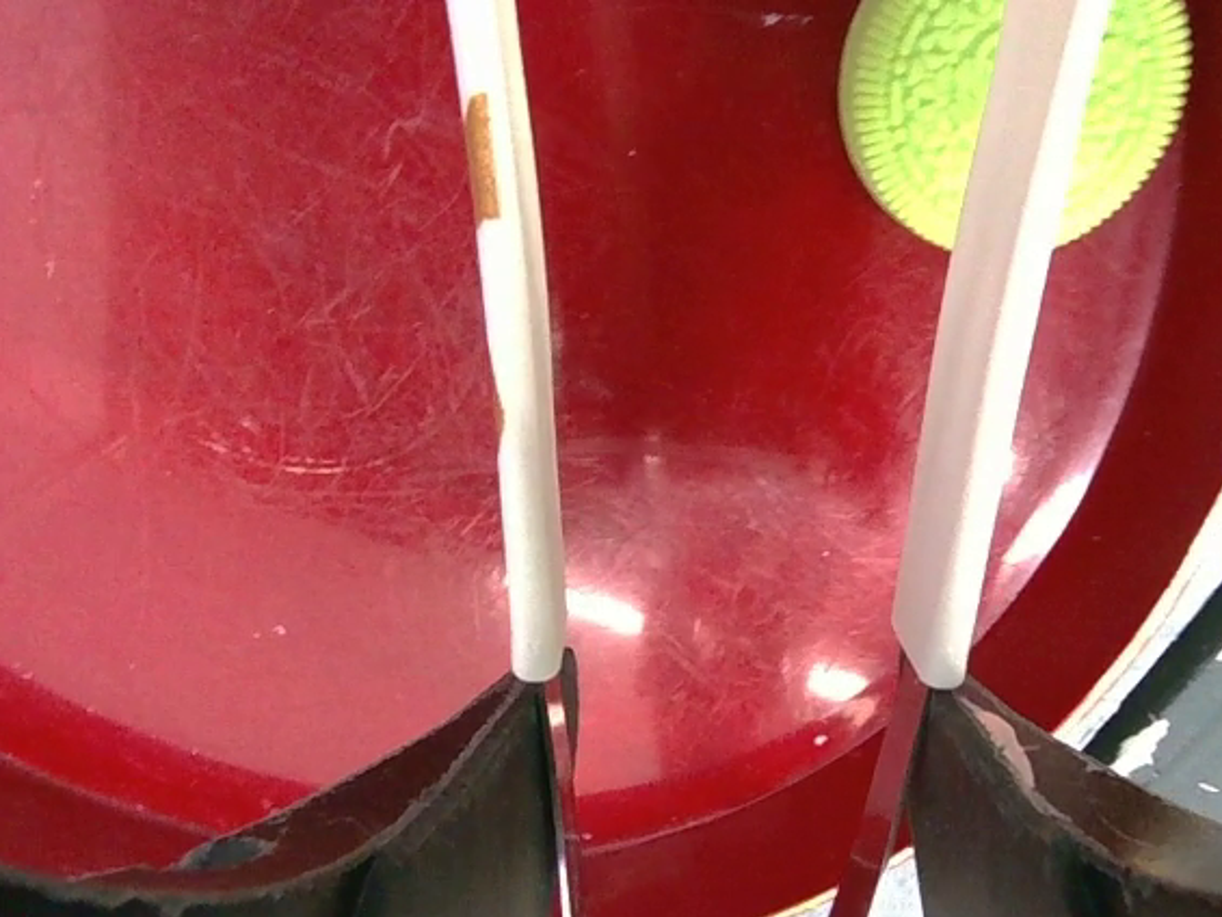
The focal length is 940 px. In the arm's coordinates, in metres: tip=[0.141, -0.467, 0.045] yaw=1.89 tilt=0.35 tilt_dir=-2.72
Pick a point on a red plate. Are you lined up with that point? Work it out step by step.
Red plate: pixel (165, 604)
Where the gripper would land: (743, 554)
Error right in the picture ≈ -0.113 m
Error up in the picture ≈ -0.014 m
Picture right, in the arm's axes = (cos(yaw), sin(yaw)) = (cos(1.89), sin(1.89)) = (-0.314, 0.949)
Picture up, in the arm's axes = (-sin(yaw), cos(yaw)) = (-0.949, -0.314)
Move = error right × picture right + error up × picture up = -0.113 × (-0.314, 0.949) + (-0.014) × (-0.949, -0.314) = (0.049, -0.103) m
Target = tip + move = (0.141, -0.467) + (0.049, -0.103) = (0.190, -0.570) m
Length of the move = √(0.049² + (-0.103)²) = 0.114 m
Lined up (within 0.02 m)? 0.114 ≥ 0.02, so no
